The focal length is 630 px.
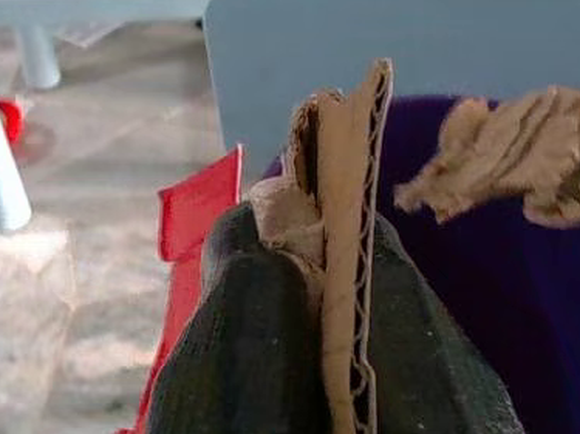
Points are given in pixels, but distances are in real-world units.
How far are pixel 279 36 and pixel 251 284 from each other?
47.6 cm

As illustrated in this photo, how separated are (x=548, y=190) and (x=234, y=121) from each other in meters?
0.31

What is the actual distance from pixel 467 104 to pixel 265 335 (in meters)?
0.34

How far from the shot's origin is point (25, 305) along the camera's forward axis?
1.02 m

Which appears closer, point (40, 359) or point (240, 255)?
point (240, 255)

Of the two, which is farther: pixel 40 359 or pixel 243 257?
pixel 40 359

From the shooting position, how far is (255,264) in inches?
2.79

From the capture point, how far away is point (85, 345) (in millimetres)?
979

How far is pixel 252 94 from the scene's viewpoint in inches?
21.66

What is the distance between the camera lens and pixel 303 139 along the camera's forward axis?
0.09 metres

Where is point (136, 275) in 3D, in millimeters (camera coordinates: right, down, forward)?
(-264, 99, 1071)

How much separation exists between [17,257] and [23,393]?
262 mm

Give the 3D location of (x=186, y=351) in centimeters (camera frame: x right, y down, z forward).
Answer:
(-1.1, 1.4, 6.5)

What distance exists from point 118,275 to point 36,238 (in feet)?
0.58

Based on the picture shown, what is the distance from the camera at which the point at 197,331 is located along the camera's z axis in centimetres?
6.6

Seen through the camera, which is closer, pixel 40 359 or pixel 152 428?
pixel 152 428

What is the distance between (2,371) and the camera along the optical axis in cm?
94.1

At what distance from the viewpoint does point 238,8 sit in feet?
1.65

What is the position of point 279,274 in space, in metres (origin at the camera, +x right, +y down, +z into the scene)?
(-0.001, 0.006, 0.071)

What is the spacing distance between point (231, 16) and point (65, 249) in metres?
0.72

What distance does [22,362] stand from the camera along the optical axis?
37.59 inches
